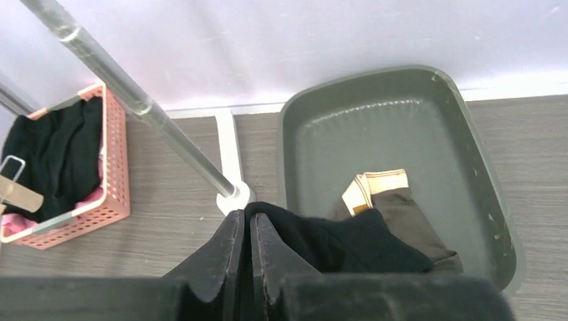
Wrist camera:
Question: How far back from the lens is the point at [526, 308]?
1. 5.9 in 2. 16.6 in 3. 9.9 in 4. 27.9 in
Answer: 2. 16.6 in

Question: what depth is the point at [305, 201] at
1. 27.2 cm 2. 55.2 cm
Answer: 2. 55.2 cm

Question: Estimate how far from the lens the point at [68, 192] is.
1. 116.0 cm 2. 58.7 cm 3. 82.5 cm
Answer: 2. 58.7 cm

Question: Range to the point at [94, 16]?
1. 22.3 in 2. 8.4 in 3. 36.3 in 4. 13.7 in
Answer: 1. 22.3 in

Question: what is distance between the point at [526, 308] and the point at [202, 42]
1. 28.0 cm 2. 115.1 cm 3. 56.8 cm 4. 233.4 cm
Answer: 3. 56.8 cm

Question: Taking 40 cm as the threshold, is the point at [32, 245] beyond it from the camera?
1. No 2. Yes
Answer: 2. Yes

